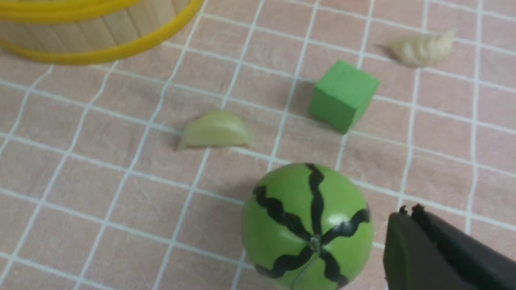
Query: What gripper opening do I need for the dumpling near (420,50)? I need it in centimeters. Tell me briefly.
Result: Close to 2.6 cm.
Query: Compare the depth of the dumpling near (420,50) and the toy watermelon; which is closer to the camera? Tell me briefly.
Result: The toy watermelon is closest.
